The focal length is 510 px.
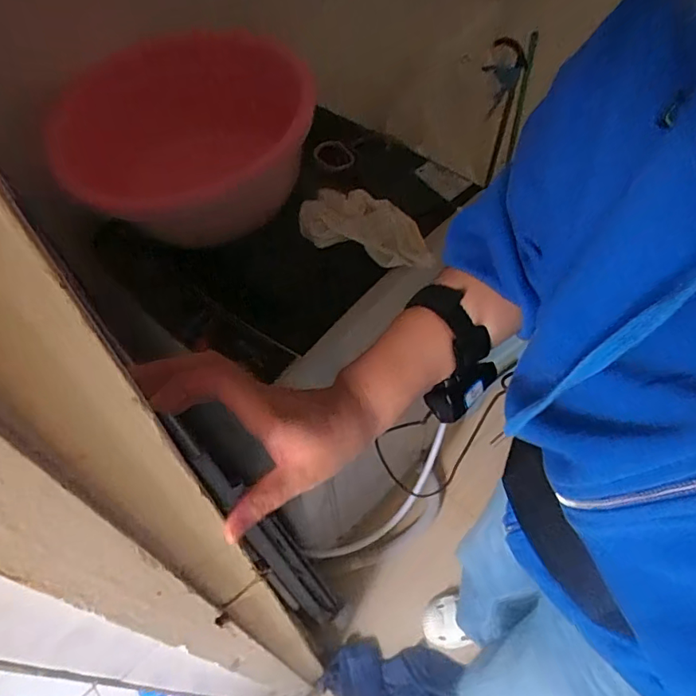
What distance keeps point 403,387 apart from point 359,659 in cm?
104.9

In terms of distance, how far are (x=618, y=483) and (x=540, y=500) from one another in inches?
7.20

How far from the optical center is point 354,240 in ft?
2.42

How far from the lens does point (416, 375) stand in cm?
39.6

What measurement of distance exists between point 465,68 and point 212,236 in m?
0.93

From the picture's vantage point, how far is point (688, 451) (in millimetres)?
220

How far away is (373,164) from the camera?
894mm

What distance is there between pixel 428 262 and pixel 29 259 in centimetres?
62.9

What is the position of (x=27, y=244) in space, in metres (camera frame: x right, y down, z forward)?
(-0.082, -0.026, 0.129)

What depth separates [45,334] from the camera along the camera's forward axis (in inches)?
5.86

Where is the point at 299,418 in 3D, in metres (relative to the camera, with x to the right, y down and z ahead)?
(-0.033, 0.048, 0.344)

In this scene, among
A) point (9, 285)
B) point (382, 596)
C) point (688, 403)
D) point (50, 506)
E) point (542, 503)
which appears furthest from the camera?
point (382, 596)

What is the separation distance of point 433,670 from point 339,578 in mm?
290

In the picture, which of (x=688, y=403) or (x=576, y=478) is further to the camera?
(x=576, y=478)

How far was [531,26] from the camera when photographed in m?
1.40

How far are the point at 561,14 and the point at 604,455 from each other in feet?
5.32

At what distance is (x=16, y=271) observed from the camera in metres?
0.13

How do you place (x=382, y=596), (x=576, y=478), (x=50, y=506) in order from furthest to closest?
(x=382, y=596), (x=576, y=478), (x=50, y=506)

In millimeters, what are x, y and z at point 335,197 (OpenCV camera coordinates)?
(-19, -229, 766)

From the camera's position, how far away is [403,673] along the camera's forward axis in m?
1.16

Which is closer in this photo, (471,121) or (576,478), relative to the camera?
(576,478)

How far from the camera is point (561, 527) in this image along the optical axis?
0.40 m

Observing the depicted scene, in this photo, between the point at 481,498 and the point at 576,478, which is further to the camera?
the point at 481,498
